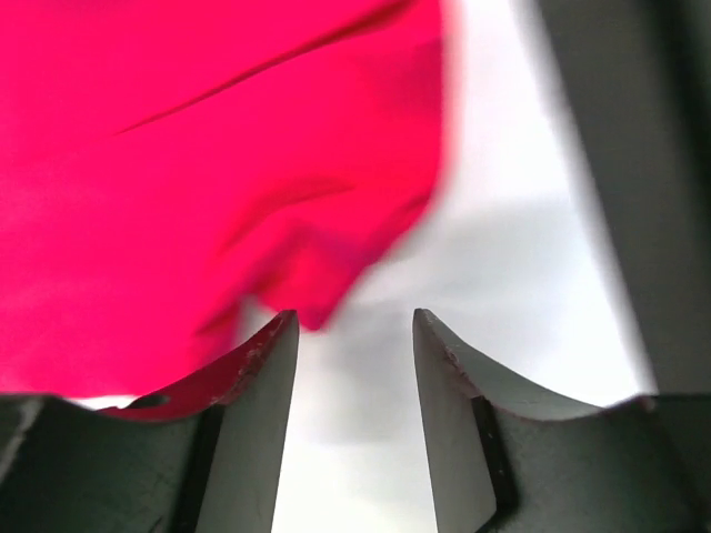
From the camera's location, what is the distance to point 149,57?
0.556 ft

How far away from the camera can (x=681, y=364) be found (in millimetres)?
138

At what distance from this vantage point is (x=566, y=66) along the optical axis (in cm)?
12.2

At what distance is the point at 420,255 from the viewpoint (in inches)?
6.25

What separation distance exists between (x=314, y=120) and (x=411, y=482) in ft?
0.54

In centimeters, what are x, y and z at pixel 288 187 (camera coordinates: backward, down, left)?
(-16.3, -3.1, 2.7)

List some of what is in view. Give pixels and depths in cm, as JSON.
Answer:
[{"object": "red cloth", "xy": [200, 167], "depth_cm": 17.9}]

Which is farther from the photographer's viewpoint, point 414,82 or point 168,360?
point 168,360

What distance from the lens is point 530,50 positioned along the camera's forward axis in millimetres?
124

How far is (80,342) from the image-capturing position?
25.2 cm

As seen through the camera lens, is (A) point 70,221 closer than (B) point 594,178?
No

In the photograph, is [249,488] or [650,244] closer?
[249,488]

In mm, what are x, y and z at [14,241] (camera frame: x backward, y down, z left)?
(-241, -16, 193)

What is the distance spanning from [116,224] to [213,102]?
8.7 centimetres

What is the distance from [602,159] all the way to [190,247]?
6.45 inches

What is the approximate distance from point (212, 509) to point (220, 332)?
0.14 metres

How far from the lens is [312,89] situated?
0.15 m

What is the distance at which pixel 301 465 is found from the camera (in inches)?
8.78
